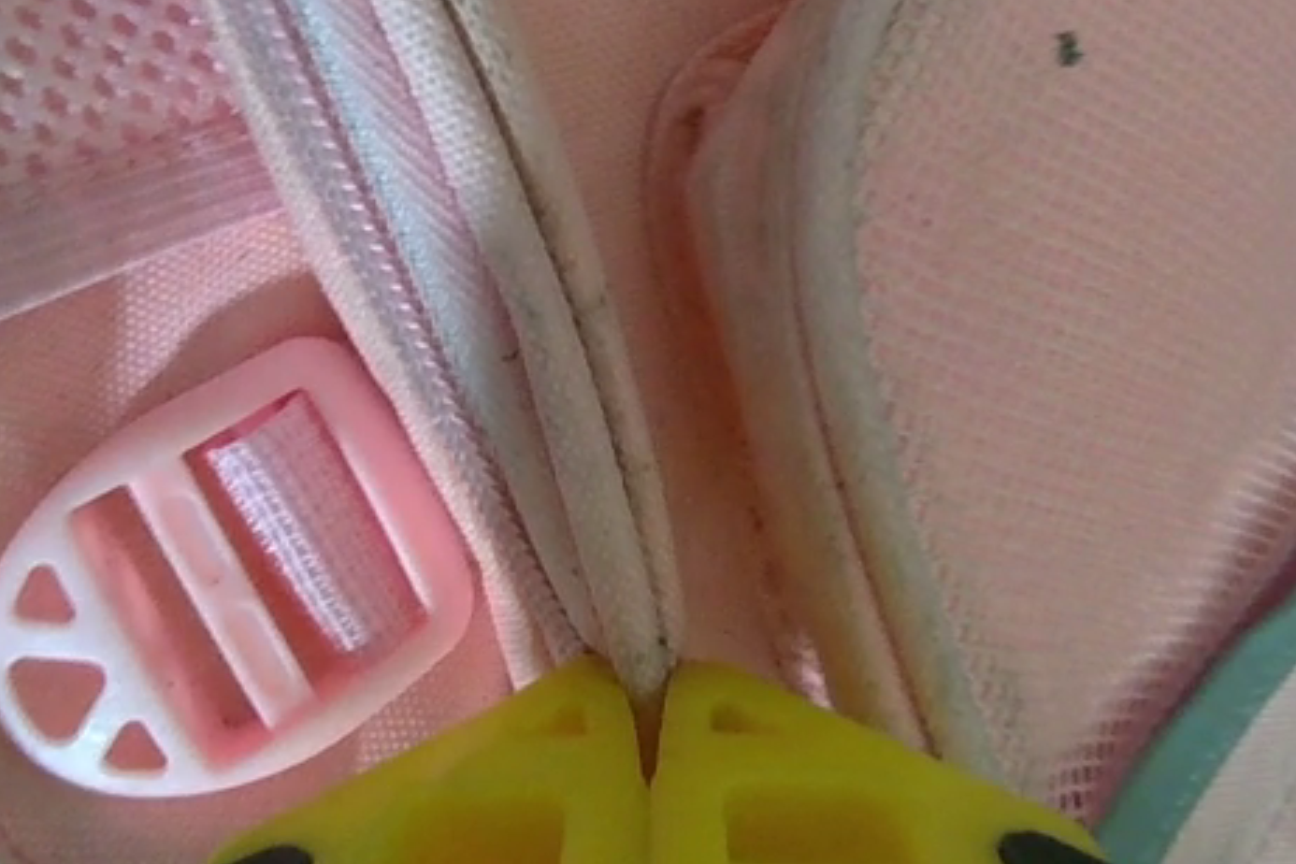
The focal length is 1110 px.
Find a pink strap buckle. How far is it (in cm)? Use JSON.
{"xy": [245, 573], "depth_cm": 9.3}
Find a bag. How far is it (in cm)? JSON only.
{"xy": [868, 119], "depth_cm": 9.2}
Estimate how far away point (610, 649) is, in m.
0.087
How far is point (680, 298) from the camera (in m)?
0.105
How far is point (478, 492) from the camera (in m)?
0.086
